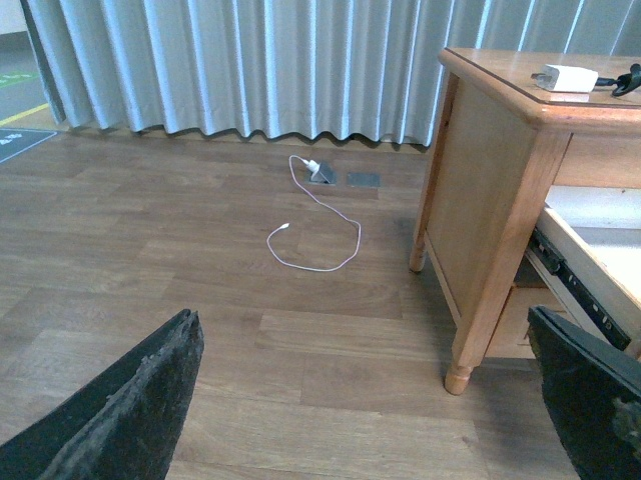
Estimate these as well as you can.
1. I'm trying to figure out how much farther back the surface at <106, 336> is than the surface at <353, 433>. Any idea?
[A] 163 mm [B] 232 mm
[A]
2. Tell me if the surface at <56, 381> is beyond 1000 mm from the camera.
[A] Yes [B] No
[B]
3. distance from camera to the surface at <50, 321>?
[A] 1515 mm [B] 837 mm
[B]
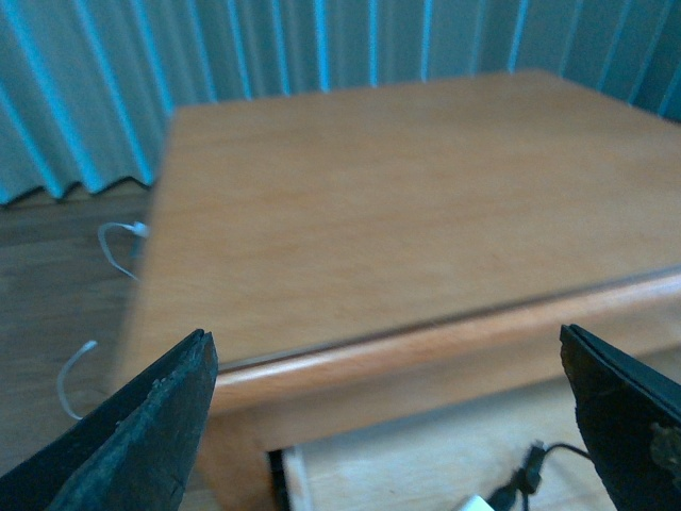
4. Tell me if the surface at <237, 415> is beyond 120 mm from the camera.
[A] Yes [B] No
[A]
5. distance from camera to the surface at <17, 48>?
[A] 2409 mm [B] 1095 mm
[B]
